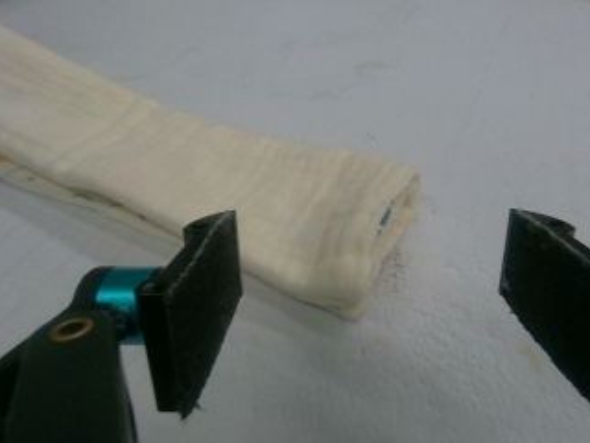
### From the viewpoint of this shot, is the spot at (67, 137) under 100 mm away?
Nope

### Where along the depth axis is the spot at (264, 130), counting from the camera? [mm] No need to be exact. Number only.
226

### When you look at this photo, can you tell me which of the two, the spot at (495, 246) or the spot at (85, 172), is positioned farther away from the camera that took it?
spot at (85, 172)

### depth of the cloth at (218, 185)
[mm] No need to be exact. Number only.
176

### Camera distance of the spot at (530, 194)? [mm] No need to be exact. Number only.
172

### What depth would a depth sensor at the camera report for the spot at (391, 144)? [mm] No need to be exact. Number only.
205

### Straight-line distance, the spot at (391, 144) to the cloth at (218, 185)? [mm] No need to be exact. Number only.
92

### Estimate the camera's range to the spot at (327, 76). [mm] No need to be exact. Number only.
256

